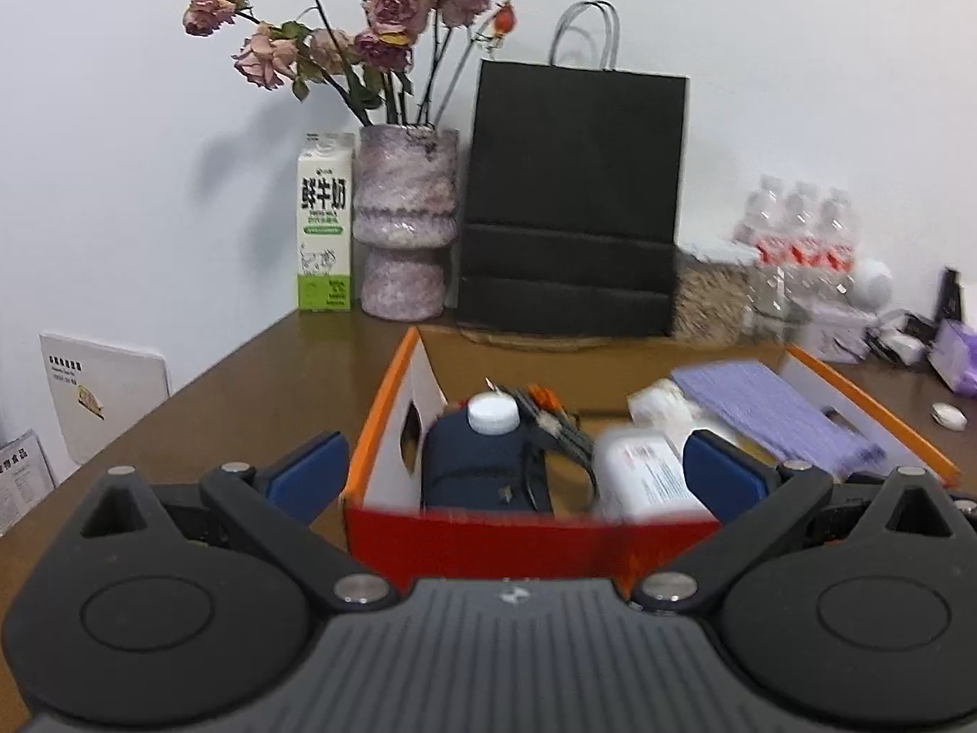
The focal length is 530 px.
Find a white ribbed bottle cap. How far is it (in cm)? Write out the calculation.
Pixel: (492, 413)
Endpoints: (467, 413), (518, 413)
Size in pixels = 518 - 467 = 51 px
Physical size ≈ 3.1 cm
Distance = focal length * physical size / size in pixels = 530 * 3.1 / 51 = 32.2 cm
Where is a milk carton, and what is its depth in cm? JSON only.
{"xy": [327, 158], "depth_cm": 62.7}
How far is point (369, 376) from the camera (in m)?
0.487
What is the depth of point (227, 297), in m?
0.786
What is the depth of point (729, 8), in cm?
63.3
